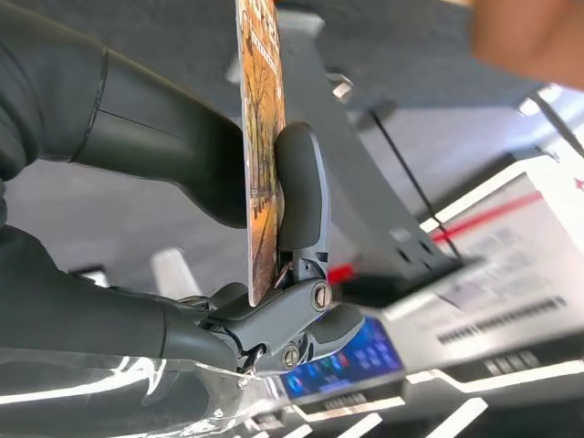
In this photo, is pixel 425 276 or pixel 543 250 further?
pixel 543 250

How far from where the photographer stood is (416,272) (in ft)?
3.61

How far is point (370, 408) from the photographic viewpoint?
7.36m

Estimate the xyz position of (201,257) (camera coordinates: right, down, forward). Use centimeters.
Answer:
(-76.6, 32.7, 327.5)

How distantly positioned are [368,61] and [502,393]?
580.6 cm

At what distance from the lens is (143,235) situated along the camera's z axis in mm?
2404

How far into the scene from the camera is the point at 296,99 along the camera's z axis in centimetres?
128.6

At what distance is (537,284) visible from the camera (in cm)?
538.8

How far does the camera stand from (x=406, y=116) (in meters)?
2.75

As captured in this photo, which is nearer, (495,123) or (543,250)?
(495,123)

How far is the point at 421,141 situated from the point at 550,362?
4.11 meters

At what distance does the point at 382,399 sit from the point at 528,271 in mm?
3515

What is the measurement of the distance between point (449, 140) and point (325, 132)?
9.183 feet

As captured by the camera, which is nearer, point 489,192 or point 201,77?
point 201,77

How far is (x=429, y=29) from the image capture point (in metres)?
1.96

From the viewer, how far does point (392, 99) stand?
7.945 feet

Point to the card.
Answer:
(260, 155)

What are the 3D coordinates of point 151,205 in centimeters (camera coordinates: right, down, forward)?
(-77.5, -7.2, 212.8)
